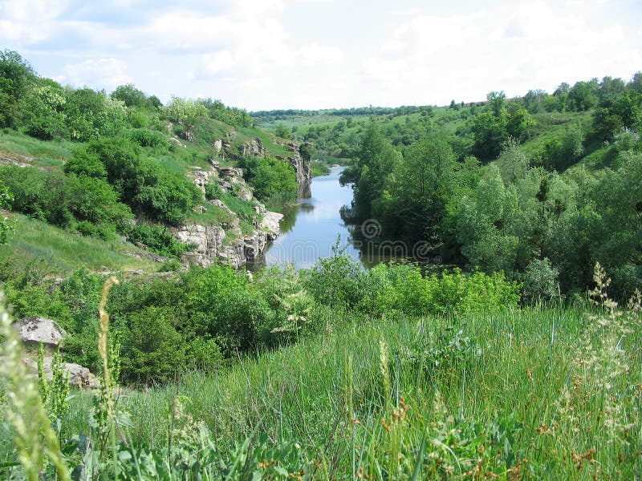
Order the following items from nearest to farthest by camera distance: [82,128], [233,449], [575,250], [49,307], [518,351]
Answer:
[233,449] → [518,351] → [49,307] → [575,250] → [82,128]

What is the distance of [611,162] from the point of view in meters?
41.3

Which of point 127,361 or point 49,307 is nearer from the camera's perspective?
point 127,361

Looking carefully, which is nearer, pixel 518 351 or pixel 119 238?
pixel 518 351

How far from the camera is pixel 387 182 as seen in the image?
46.2 metres

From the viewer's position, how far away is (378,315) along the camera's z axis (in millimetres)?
13680

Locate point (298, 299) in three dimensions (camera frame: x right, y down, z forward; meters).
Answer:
(-0.51, 1.33, 10.24)

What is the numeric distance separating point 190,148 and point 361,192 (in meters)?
20.0

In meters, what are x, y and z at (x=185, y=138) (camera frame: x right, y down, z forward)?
(-15.69, -11.87, 52.81)

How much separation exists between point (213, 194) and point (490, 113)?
51898 millimetres

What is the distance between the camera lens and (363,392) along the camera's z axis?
11.6 feet

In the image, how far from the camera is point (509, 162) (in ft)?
119

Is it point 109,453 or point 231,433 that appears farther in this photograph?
point 231,433

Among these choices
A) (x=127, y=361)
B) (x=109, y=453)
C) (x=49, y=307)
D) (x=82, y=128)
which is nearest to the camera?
(x=109, y=453)

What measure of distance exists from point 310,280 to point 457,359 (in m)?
11.6

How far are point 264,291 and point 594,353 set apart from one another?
12122 millimetres

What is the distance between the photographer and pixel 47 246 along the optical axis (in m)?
20.7

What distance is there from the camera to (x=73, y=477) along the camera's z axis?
6.63 ft

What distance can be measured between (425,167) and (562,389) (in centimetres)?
3748

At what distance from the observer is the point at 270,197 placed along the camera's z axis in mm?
55031

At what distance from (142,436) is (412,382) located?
79.8 inches

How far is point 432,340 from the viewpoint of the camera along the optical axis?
4031 millimetres

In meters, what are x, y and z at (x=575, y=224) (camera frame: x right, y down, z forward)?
(11.84, -0.76, 21.16)
